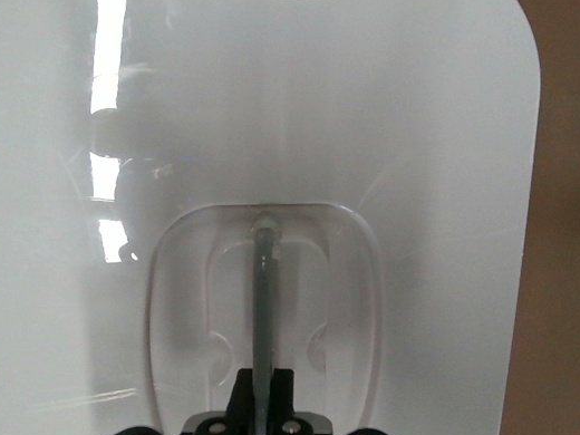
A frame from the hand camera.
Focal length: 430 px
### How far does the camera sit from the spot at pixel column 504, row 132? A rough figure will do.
I'd estimate 188 millimeters.

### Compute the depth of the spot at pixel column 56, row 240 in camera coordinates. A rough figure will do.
Roughly 175 millimeters.

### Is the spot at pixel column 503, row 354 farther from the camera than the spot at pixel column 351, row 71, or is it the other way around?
I think the spot at pixel column 503, row 354.

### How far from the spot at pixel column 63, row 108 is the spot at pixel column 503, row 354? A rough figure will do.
approx 226 millimeters

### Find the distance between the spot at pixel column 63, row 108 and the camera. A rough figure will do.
Roughly 168 millimeters.

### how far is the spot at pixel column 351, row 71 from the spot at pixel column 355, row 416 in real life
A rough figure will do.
Looks like 158 millimeters.

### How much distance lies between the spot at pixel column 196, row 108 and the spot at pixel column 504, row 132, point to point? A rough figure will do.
Estimated: 132 millimeters.

